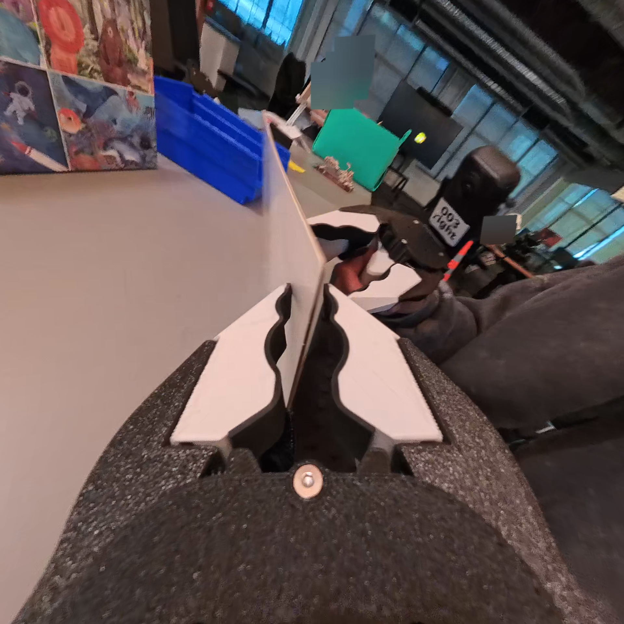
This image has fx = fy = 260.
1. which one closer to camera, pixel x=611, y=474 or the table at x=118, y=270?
pixel x=611, y=474
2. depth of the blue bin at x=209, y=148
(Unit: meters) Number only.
0.503
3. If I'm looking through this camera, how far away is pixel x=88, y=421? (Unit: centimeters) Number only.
19.5
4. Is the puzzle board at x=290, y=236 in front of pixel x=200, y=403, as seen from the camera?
No
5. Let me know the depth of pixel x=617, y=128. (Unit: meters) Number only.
3.604
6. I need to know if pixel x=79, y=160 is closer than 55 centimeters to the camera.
Yes
